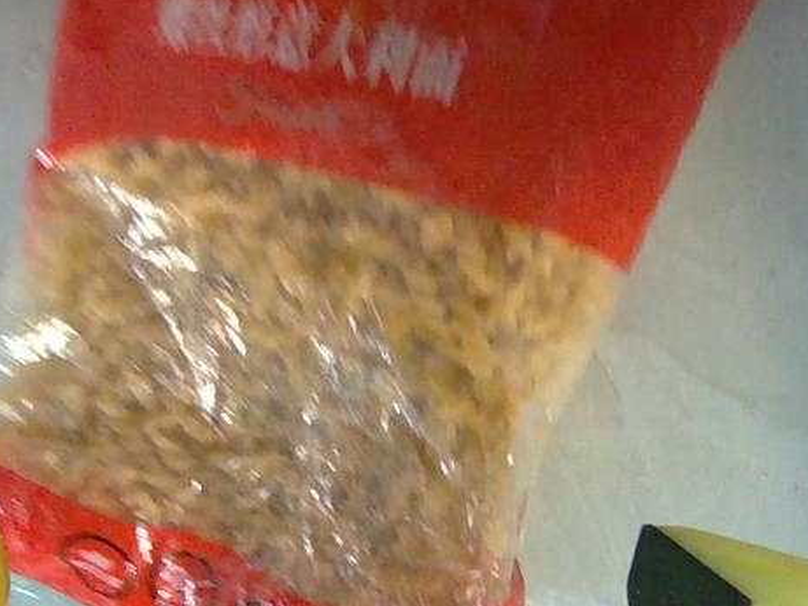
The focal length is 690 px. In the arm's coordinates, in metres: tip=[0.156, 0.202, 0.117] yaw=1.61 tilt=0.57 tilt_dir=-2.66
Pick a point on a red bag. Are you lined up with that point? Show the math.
Red bag: at (319, 302)
Where the gripper would land: (398, 468)
Error right in the picture ≈ -0.017 m
Error up in the picture ≈ 0.039 m
Picture right, in the arm's axes = (cos(yaw), sin(yaw)) = (cos(1.61), sin(1.61)) = (-0.039, 0.999)
Picture up, in the arm's axes = (-sin(yaw), cos(yaw)) = (-0.999, -0.039)
Move = error right × picture right + error up × picture up = -0.017 × (-0.039, 0.999) + 0.039 × (-0.999, -0.039) = (-0.038, -0.019) m
Goal = tip + move = (0.156, 0.202) + (-0.038, -0.019) = (0.118, 0.183) m
Length of the move = √((-0.038)² + (-0.019)²) = 0.042 m
Lined up (within 0.02 m)? 0.042 ≥ 0.02, so no
